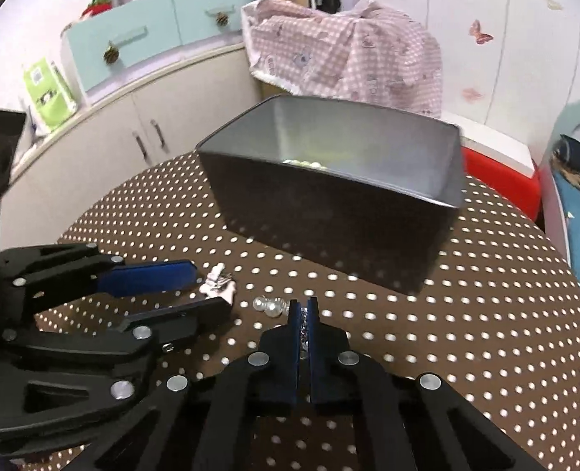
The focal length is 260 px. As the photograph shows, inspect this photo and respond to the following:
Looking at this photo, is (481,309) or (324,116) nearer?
(481,309)

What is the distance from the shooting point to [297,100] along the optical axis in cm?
18.1

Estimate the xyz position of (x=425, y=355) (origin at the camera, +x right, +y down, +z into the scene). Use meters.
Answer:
(0.070, 0.061, 0.110)

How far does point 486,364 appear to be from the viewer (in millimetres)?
97

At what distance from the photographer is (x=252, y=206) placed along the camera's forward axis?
0.491ft

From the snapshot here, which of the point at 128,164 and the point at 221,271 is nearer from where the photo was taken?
the point at 221,271

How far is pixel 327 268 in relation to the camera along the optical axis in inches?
6.11

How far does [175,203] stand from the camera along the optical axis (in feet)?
0.721

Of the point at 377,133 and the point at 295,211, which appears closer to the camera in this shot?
the point at 295,211

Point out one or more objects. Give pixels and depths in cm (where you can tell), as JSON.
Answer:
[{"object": "chain", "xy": [305, 324]}, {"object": "charm", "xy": [219, 284], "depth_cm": 15.0}, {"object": "bin", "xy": [336, 203], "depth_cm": 11.5}]

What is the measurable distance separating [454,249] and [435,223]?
0.260 feet

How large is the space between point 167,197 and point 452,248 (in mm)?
245

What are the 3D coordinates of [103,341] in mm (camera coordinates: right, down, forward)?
(-65, 35, 67)

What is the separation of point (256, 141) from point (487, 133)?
128.4cm

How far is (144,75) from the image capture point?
64.4 cm

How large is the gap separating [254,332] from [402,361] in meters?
0.080

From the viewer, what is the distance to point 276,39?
69.0cm

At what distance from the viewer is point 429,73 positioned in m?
0.851
